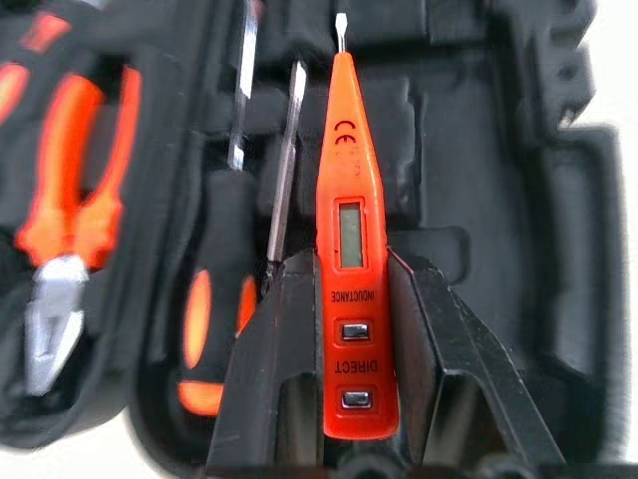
What distance separates the small all-orange screwdriver at (351,249) from the camera? Use a full sentence.
Answer: As far as I can tell, the small all-orange screwdriver at (351,249) is 3.5 inches from the camera.
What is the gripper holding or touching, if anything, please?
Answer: An orange voltage tester pen
Compute the depth of the spot at (439,188) in camera coordinates. Use a full sentence.
Answer: The distance from the camera to the spot at (439,188) is 5.2 inches.
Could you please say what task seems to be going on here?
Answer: Picking up or placing a tool in a toolbox
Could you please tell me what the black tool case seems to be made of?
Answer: The black tool case seems to be made of molded plastic.
Work out whether the spot at (279,196) or the spot at (555,266) is the more distant one. Use a full sentence.
Answer: Of the spot at (279,196) and the spot at (555,266), the more distant from the viewpoint is the spot at (279,196).
